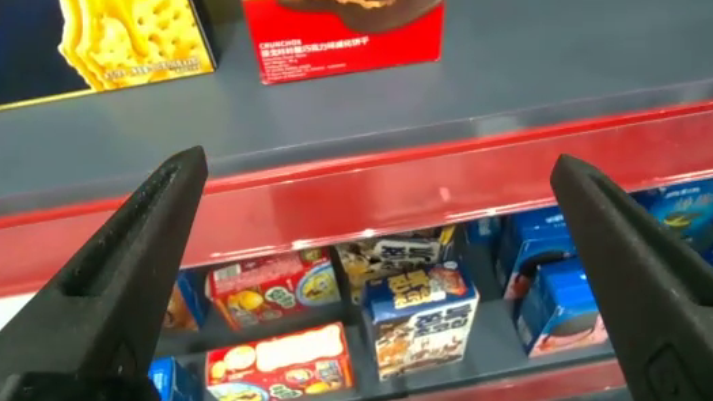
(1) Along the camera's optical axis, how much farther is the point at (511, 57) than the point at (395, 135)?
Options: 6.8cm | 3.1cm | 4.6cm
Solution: 3.1cm
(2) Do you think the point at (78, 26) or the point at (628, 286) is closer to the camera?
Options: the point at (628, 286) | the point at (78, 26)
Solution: the point at (628, 286)
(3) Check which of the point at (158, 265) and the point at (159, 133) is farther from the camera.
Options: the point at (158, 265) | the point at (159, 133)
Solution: the point at (159, 133)
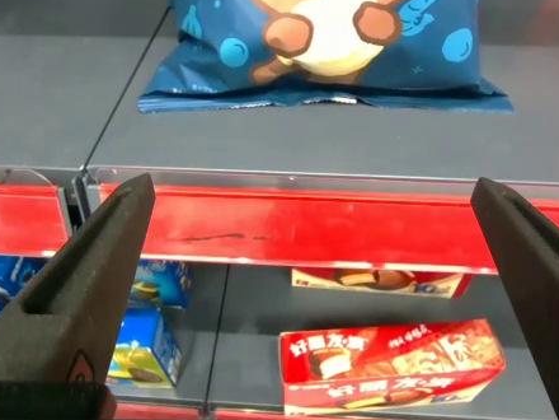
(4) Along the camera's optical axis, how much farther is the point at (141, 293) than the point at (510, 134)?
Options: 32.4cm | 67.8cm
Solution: 32.4cm
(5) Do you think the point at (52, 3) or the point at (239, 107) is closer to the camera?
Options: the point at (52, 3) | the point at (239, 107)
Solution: the point at (239, 107)
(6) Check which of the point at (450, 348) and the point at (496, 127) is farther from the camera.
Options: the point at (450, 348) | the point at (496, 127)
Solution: the point at (450, 348)
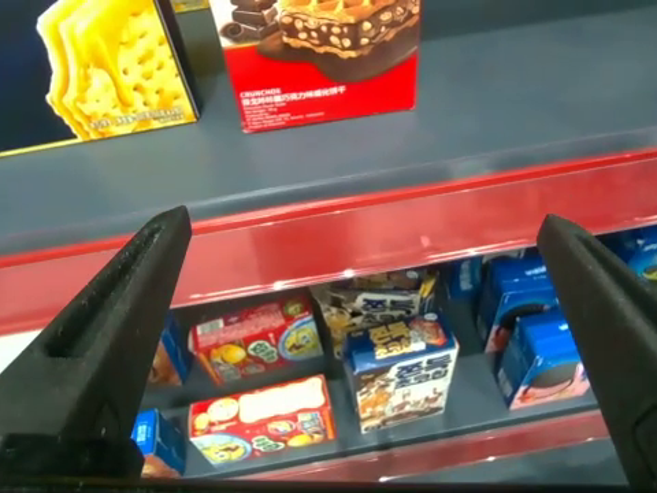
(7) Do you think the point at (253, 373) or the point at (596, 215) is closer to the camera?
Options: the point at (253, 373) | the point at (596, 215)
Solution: the point at (596, 215)
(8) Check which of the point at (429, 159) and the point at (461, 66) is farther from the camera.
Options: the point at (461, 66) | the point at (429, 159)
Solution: the point at (461, 66)
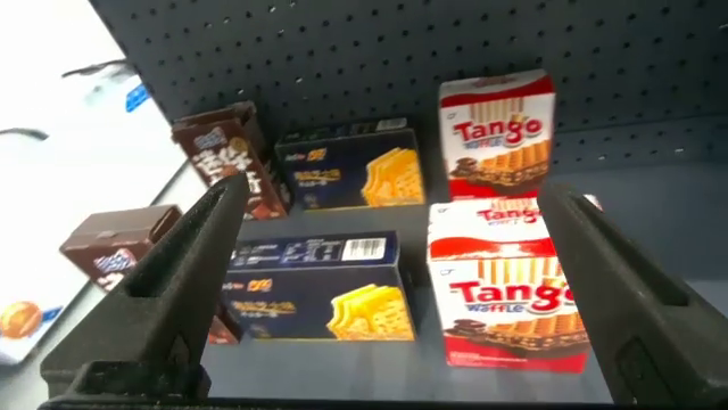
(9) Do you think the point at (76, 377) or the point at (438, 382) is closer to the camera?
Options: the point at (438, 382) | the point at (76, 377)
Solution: the point at (76, 377)
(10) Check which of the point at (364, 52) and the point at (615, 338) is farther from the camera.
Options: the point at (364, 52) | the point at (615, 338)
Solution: the point at (364, 52)
